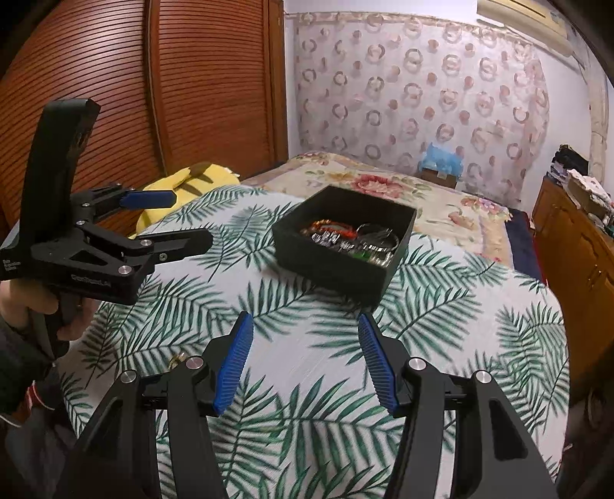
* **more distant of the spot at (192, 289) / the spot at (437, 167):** spot at (437, 167)
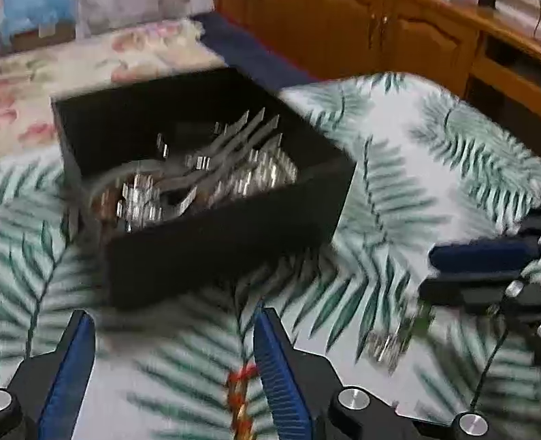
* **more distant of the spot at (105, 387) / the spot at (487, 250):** spot at (487, 250)
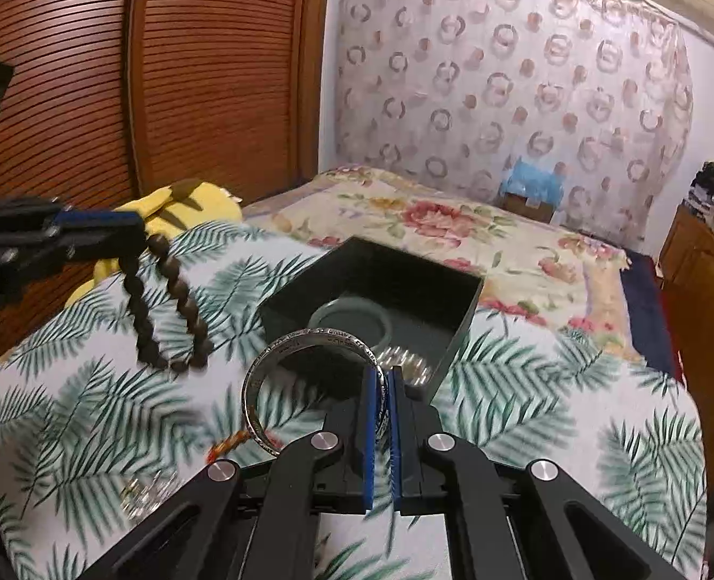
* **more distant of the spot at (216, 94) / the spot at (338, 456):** spot at (216, 94)
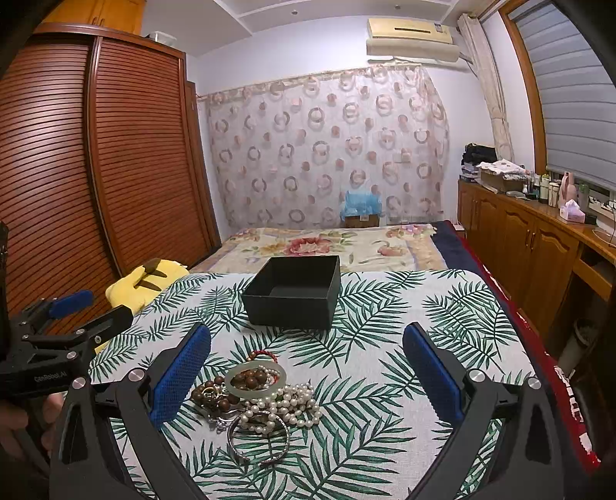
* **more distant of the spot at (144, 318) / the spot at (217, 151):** spot at (217, 151)
